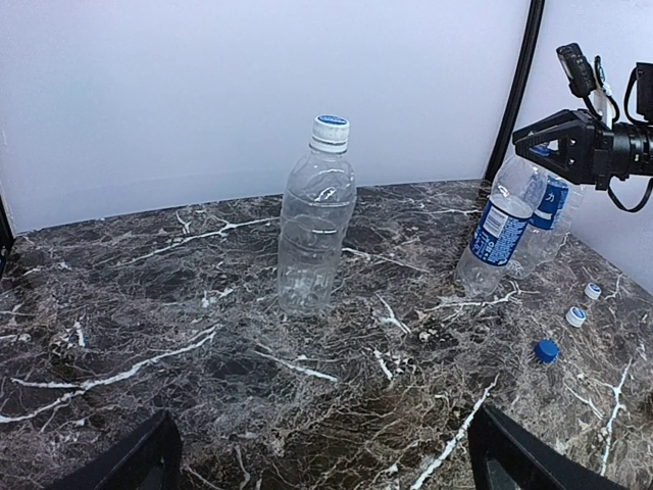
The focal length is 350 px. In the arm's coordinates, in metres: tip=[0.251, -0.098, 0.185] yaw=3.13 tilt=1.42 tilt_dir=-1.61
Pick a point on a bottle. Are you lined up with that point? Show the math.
Bottle: at (320, 189)
Going straight down, the gripper lands: below the picture
Gap right in the picture ≈ 0.003 m
Gap up in the picture ≈ 0.222 m
Picture right, in the arm's axes = (cos(yaw), sin(yaw)) = (cos(3.13), sin(3.13)) = (-1.000, 0.012)
Picture up, in the arm's axes = (-sin(yaw), cos(yaw)) = (-0.012, -1.000)
Move = gap right × picture right + gap up × picture up = 0.003 × (-1.000, 0.012) + 0.222 × (-0.012, -1.000) = (-0.006, -0.222) m
New position = tip + move = (0.251, -0.098) + (-0.006, -0.222) = (0.245, -0.320) m
Length of the move = √((-0.006)² + (-0.222)²) = 0.222 m
Lined up (within 0.02 m)? 0.222 ≥ 0.02, so no
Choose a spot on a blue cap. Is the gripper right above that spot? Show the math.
Blue cap: at (545, 349)
Going straight down, the gripper lands: below the picture
Gap right in the picture ≈ 0.307 m
Gap up in the picture ≈ 0.186 m
Picture right, in the arm's axes = (cos(yaw), sin(yaw)) = (cos(3.13), sin(3.13)) = (-1.000, 0.012)
Picture up, in the arm's axes = (-sin(yaw), cos(yaw)) = (-0.012, -1.000)
Move = gap right × picture right + gap up × picture up = 0.307 × (-1.000, 0.012) + 0.186 × (-0.012, -1.000) = (-0.309, -0.182) m
New position = tip + move = (0.251, -0.098) + (-0.309, -0.182) = (-0.058, -0.280) m
Length of the move = √((-0.309)² + (-0.182)²) = 0.359 m
Lined up (within 0.02 m)? 0.359 ≥ 0.02, so no
